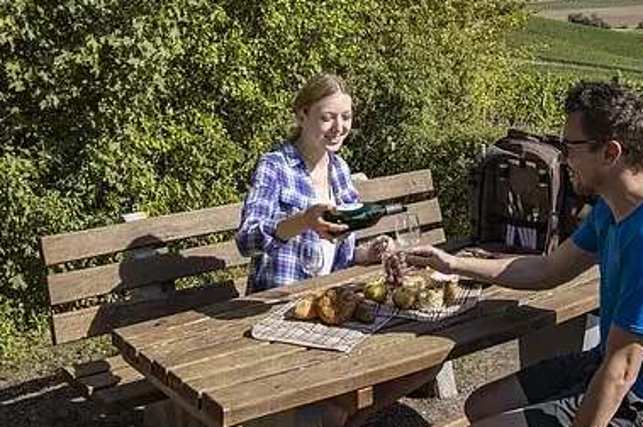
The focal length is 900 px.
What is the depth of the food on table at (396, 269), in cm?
322.1
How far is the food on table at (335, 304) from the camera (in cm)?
299.8
